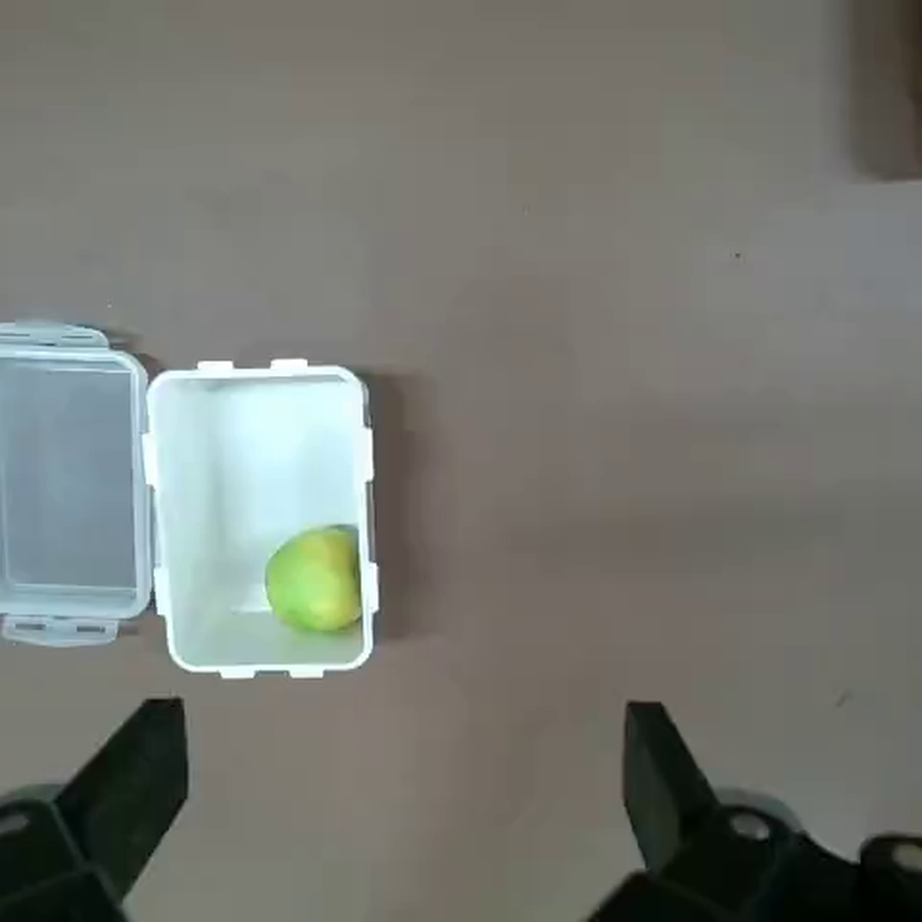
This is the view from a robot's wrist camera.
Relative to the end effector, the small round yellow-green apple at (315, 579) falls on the left.
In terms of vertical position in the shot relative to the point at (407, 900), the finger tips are further up.
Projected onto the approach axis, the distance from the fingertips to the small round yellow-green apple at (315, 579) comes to 40cm.
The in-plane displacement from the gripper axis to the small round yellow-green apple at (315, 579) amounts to 10cm left and 8cm down.
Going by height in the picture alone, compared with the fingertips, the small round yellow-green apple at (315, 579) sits higher.
